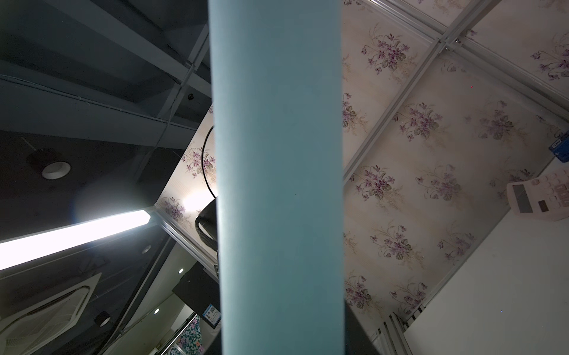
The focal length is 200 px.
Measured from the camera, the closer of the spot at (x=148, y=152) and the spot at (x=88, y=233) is the spot at (x=88, y=233).
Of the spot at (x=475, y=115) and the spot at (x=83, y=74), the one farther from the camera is the spot at (x=83, y=74).
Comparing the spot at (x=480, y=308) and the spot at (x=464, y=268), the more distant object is the spot at (x=464, y=268).
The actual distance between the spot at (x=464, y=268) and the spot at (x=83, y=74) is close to 3.052 meters.
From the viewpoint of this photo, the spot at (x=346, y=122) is 0.686 meters away.
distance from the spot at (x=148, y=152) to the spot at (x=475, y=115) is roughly 3.243 meters
